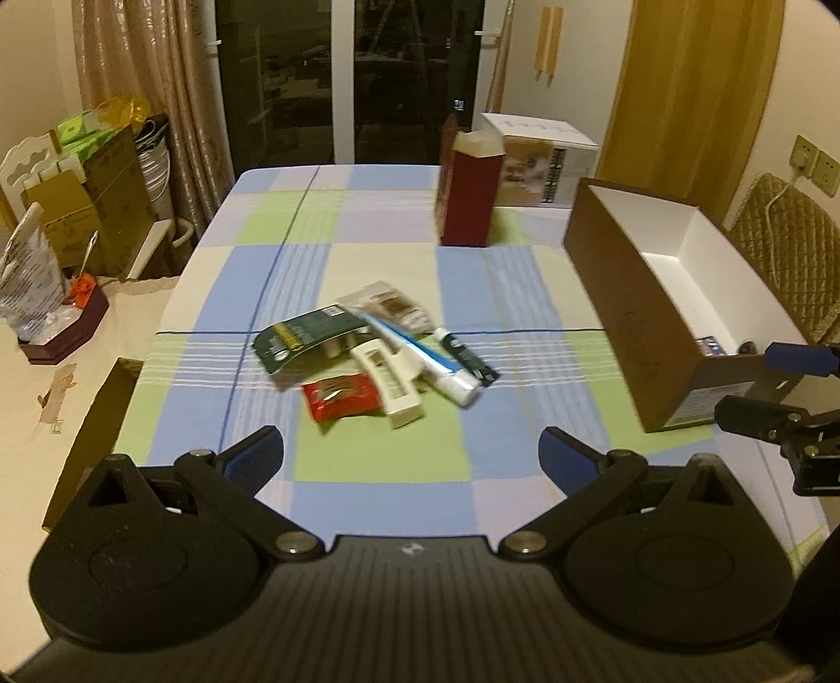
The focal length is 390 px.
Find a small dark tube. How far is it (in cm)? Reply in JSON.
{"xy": [468, 358], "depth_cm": 39.8}
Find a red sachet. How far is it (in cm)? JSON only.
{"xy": [343, 397], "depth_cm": 33.4}
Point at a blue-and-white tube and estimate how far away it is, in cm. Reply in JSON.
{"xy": [420, 358], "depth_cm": 36.2}
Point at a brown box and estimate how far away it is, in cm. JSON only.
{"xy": [625, 316], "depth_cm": 39.2}
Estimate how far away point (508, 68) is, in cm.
119.4
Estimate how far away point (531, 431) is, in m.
0.34
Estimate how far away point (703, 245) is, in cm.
50.2
